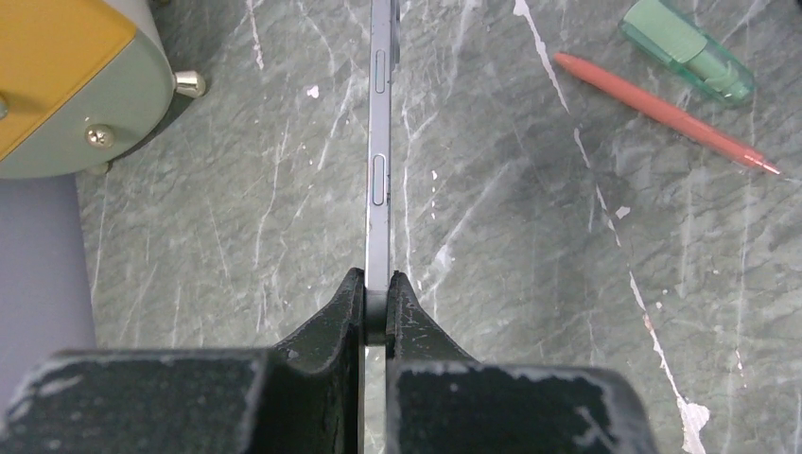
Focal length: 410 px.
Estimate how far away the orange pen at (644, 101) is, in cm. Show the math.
True size ≈ 14.5 cm
Opposite edges: (555, 55), (779, 171)
Apparent size = sqrt((779 - 555)^2 + (171 - 55)^2) = 252 px
Distance from the camera = focal length * true size / apparent size = 410 * 14.5 / 252 = 23.6 cm
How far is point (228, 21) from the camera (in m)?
0.40
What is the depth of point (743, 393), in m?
0.23
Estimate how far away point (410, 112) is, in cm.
31.7
